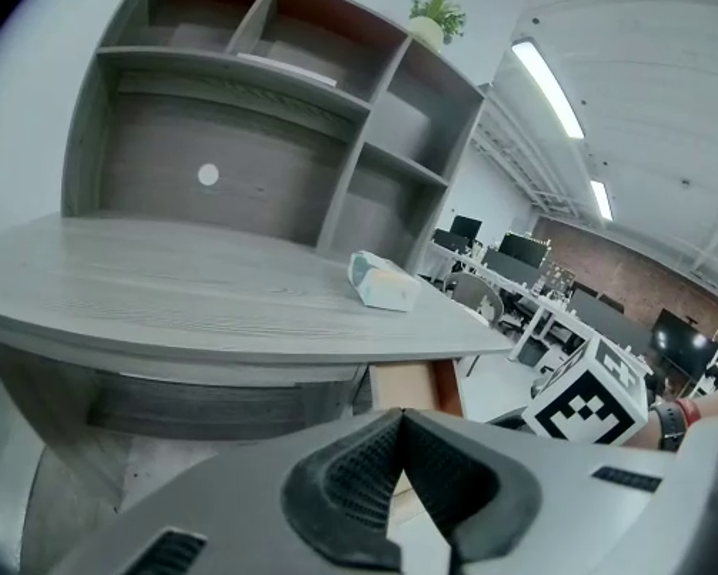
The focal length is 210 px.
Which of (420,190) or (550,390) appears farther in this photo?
(420,190)

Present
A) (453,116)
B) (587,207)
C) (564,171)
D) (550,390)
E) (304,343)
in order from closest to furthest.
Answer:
(550,390) → (304,343) → (453,116) → (564,171) → (587,207)

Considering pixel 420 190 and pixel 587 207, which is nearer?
pixel 420 190

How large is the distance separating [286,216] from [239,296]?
352mm

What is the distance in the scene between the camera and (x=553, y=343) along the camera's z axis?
2959 millimetres

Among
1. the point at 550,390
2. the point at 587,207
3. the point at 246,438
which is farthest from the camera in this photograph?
the point at 587,207

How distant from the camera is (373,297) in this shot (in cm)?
31.2

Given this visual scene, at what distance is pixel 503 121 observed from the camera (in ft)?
6.793

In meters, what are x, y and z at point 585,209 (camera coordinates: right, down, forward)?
(4.355, -1.711, 2.758)

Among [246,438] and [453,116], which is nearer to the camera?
[246,438]

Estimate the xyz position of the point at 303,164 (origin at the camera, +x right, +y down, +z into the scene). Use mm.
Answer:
(-140, -296, 494)

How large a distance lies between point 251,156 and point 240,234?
184 millimetres

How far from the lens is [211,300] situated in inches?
8.37

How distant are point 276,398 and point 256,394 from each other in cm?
5.9

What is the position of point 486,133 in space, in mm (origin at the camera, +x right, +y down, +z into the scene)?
(1972, -2624, 2794)

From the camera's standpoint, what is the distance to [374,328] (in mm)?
263

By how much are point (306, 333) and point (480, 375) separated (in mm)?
1800

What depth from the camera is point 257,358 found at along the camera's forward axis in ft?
0.562

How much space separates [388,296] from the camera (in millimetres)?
319

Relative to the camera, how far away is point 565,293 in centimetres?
179.3

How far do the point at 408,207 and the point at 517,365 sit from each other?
2263mm

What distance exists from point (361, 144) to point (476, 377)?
5.703 ft

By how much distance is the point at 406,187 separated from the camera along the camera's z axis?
0.594 metres
